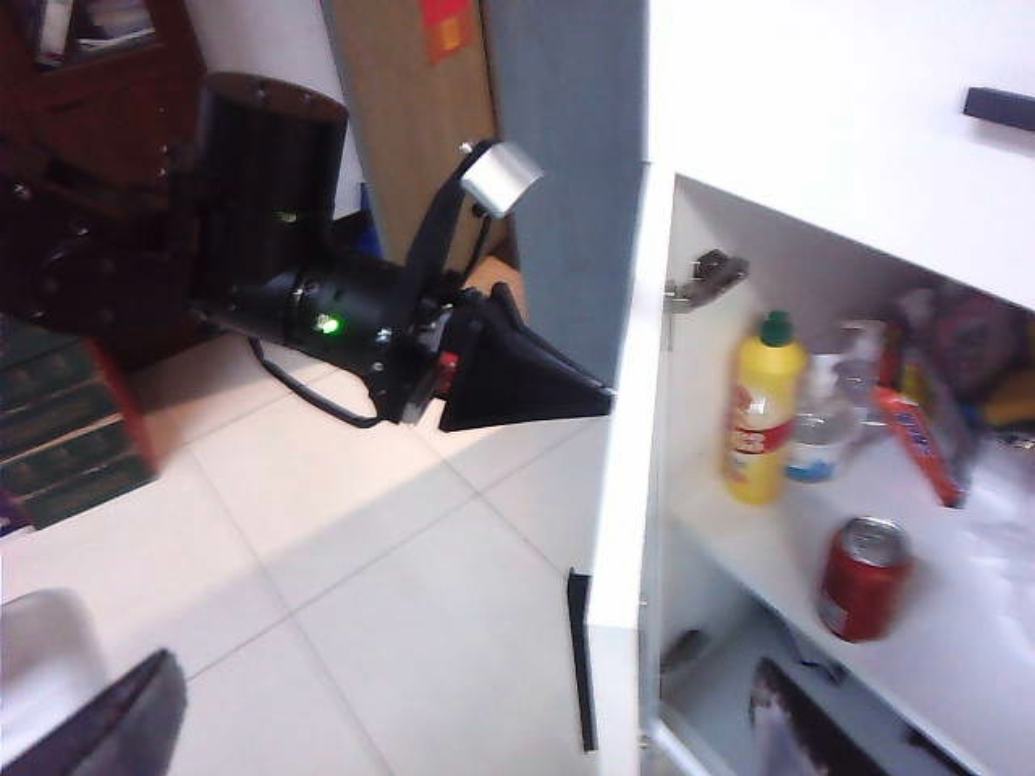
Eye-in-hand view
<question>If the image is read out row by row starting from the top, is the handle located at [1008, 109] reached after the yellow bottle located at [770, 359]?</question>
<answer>No.</answer>
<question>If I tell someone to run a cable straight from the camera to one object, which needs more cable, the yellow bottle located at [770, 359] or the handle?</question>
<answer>The yellow bottle.</answer>
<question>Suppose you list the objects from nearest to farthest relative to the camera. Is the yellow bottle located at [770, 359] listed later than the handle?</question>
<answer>Yes.</answer>
